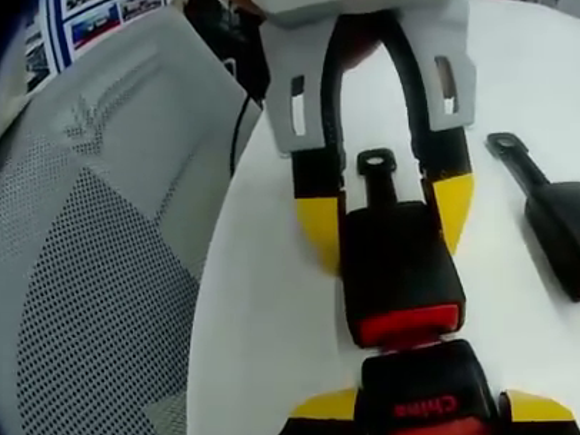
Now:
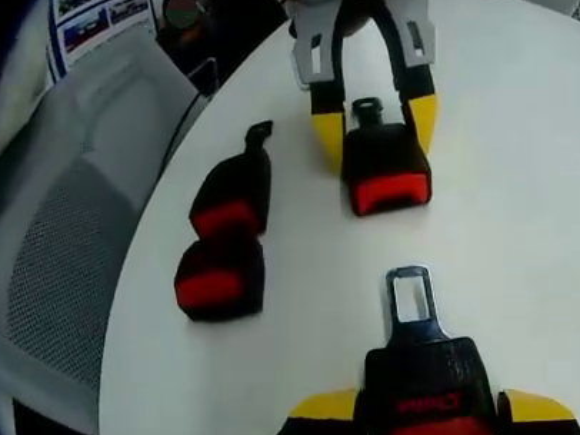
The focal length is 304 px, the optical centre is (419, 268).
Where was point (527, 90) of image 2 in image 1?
out of view
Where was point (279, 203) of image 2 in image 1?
hidden
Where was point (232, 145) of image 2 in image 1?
hidden
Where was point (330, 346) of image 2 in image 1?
out of view
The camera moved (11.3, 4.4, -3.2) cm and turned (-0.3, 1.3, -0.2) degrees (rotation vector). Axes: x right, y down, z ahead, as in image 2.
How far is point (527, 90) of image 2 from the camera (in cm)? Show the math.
In image 1: out of view, so can't triangulate
Depth by eye ~ 29.1 cm
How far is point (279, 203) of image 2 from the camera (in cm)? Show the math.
In image 1: hidden, so can't triangulate
Depth by eye ~ 20.2 cm
